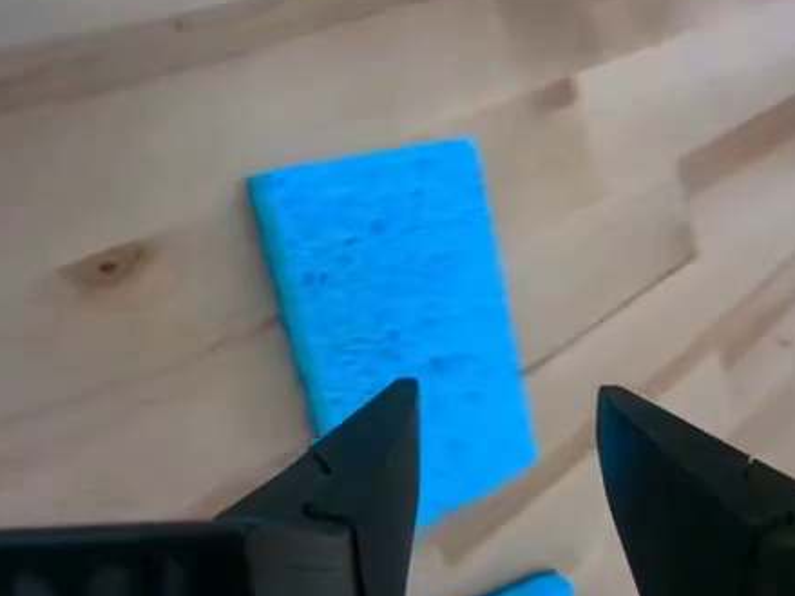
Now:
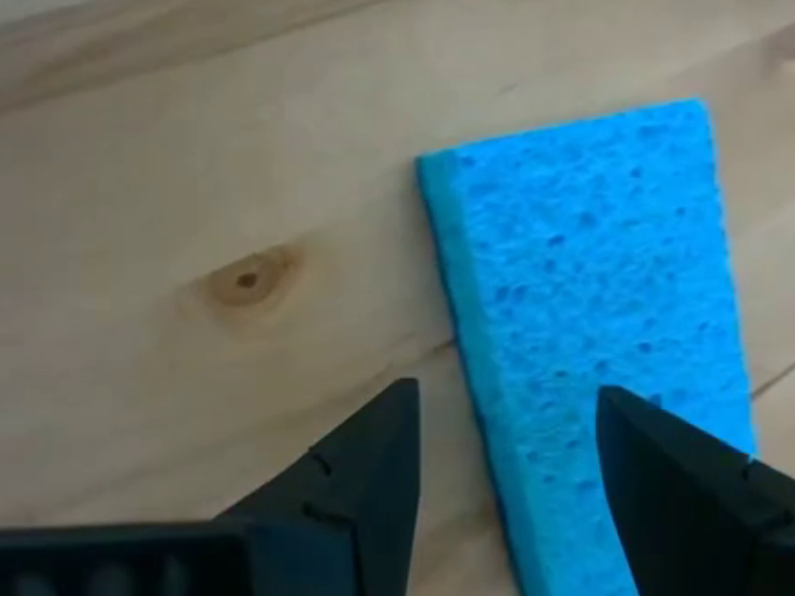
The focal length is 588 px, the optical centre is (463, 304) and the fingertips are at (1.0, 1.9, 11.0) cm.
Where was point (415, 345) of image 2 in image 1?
[247, 319]
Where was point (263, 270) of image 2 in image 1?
[121, 260]
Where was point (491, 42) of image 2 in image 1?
[309, 92]
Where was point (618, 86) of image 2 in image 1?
[414, 126]
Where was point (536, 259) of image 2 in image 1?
[336, 254]
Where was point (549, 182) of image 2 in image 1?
[347, 197]
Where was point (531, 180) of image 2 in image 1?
[332, 196]
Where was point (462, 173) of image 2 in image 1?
[276, 189]
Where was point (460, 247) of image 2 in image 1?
[279, 245]
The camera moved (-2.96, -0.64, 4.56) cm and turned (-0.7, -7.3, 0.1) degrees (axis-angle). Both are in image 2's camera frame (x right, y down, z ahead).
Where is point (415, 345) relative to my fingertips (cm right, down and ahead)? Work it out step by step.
Same point in image 1: (247, 319)
Lens distortion: small
Without the rotation = (247, 319) rotated by (0.7, 7.3, -0.1) degrees = (329, 312)
Shift in x = 329 - 415 = -86 px
Pixels from centre = 329 - 463 = -134 px
Depth = (focal length * move right - pixels from centre * move ahead) / shift = (588 * (-2.96) - (-134) * 4.56) / (-86) = (-1740.48 - (-611.04)) / (-86) = -1129.44 / (-86) = 13.1 cm
Right of the camera = (x - centre x) * depth / focal length = (415 - 463) * 13.1 / 588 = -1.1 cm
Down from the camera = (y - centre y) * depth / focal length = (345 - 304) * 13.1 / 588 = 0.9 cm
From the fingertips = (right, down, depth) - fingertips = (-1.1, 0.9, 13.1) - (1.0, 1.9, 11.0) = (-2.1, -1.0, 2.1) cm
If I closed now, would that point be between the fingertips? no
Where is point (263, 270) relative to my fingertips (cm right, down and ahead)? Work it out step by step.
Same point in image 1: (121, 260)
Lens distortion: small
Without the rotation = (121, 260) rotated by (0.7, 7.3, -0.1) degrees = (214, 256)
Shift in x = 214 - 263 = -49 px
Pixels from centre = 214 - 463 = -249 px
Depth = (focal length * move right - pixels from centre * move ahead) / shift = (588 * (-2.96) - (-249) * 4.56) / (-49) = (-1740.48 - (-1135.44)) / (-49) = -605.04 / (-49) = 12.3 cm
Right of the camera = (x - centre x) * depth / focal length = (263 - 463) * 12.3 / 588 = -4.2 cm
Down from the camera = (y - centre y) * depth / focal length = (270 - 304) * 12.3 / 588 = -0.7 cm
From the fingertips = (right, down, depth) - fingertips = (-4.2, -0.7, 12.3) - (1.0, 1.9, 11.0) = (-5.2, -2.6, 1.3) cm
If I closed now, would that point be between the fingertips? no
